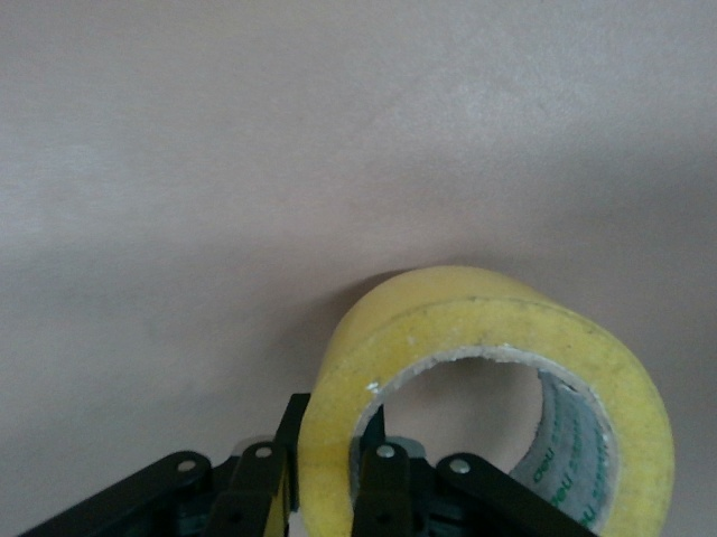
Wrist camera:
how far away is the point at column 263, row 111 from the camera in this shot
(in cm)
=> 16.8 cm
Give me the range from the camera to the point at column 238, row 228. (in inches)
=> 6.9 in
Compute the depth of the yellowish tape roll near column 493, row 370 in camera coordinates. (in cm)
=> 19.6 cm
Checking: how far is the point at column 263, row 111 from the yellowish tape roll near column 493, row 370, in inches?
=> 5.8 in
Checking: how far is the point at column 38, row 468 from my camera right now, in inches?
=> 7.5 in
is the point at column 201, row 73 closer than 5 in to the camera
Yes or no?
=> no
